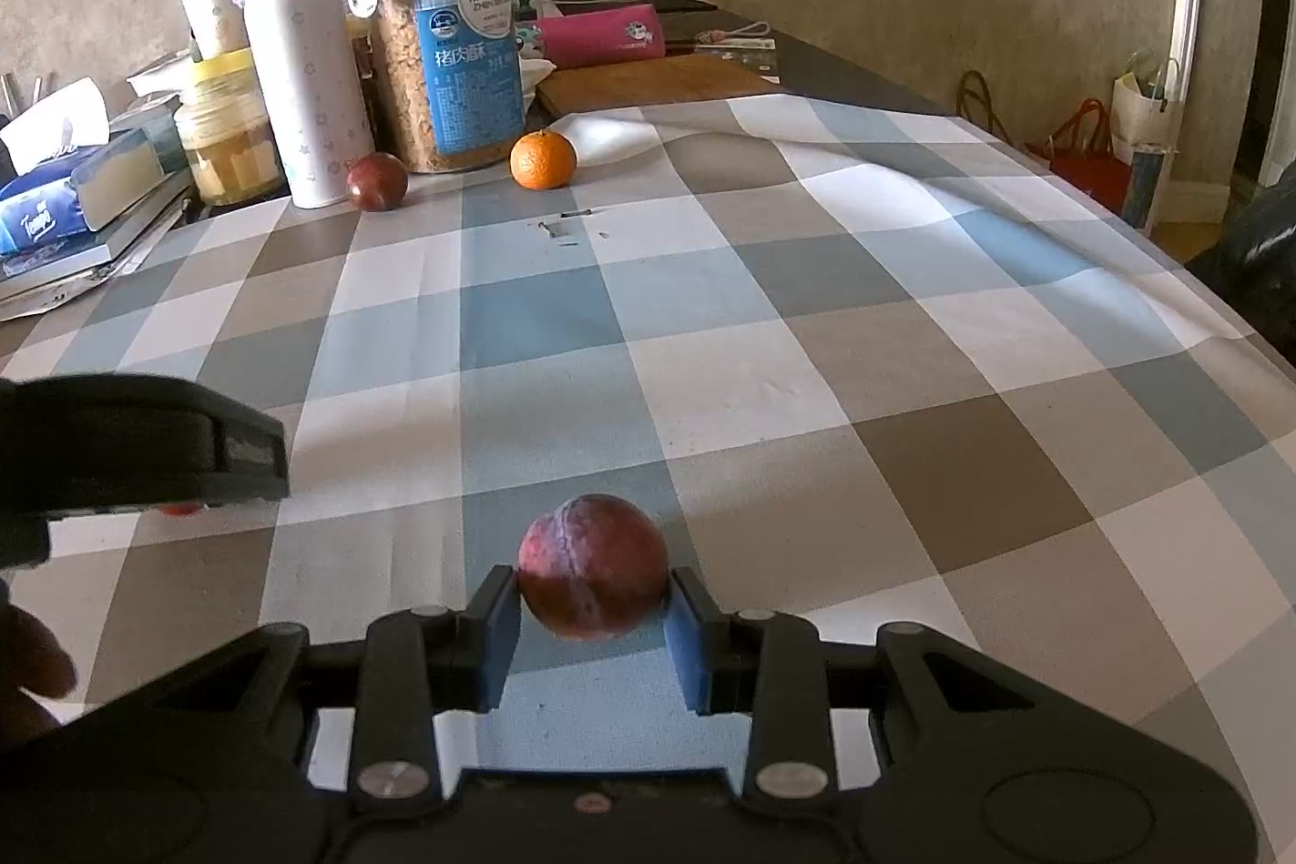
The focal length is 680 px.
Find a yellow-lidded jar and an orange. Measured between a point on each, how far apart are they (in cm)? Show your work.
Yellow-lidded jar: at (222, 120), depth ≈ 39.9 cm
Orange: at (541, 161), depth ≈ 36.6 cm
Difference in the image plane ≈ 24.6 cm
Depth difference = 39.9 - 36.6 = 3.3 cm
Straight-line distance = √(difference in the image plane² + depth difference²) = √(24.6² + 3.3²) = 24.8 cm
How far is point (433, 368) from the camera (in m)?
0.26
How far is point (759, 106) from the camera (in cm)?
43.7
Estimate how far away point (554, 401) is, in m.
0.24
